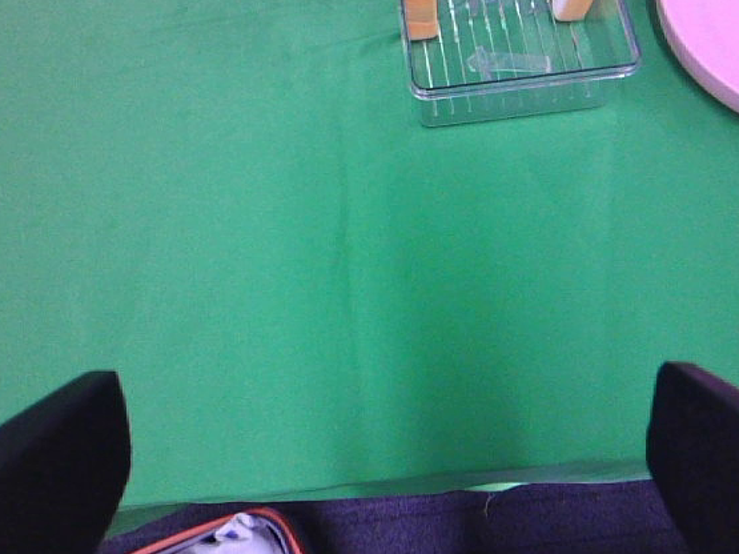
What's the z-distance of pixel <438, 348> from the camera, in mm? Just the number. 377
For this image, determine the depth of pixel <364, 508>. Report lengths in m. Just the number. 0.368
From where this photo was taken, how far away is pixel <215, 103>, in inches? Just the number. 17.1
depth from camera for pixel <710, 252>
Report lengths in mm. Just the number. 381
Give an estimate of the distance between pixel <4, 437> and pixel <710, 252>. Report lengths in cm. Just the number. 38.2
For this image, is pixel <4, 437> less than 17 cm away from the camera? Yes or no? Yes.
